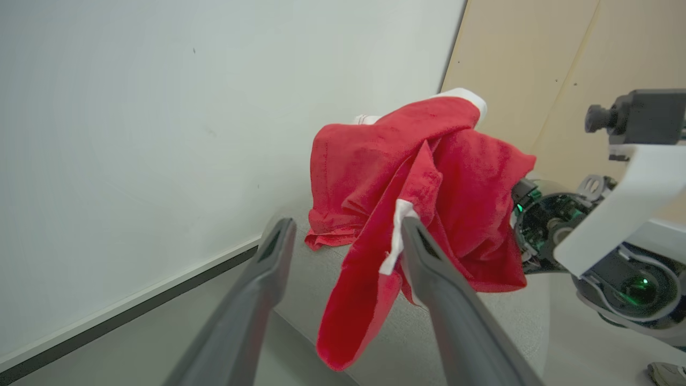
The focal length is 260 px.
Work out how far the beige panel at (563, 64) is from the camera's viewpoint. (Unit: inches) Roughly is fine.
Somewhere near 41in.

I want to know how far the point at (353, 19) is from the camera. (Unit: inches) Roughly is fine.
Its depth is about 32in.

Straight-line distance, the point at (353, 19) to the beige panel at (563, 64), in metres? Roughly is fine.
My estimate is 0.90m.

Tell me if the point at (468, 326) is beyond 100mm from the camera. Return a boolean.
false

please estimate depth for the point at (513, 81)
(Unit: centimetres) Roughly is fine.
The camera is 128cm from the point at (513, 81).

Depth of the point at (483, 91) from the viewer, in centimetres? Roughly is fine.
The camera is 138cm from the point at (483, 91).

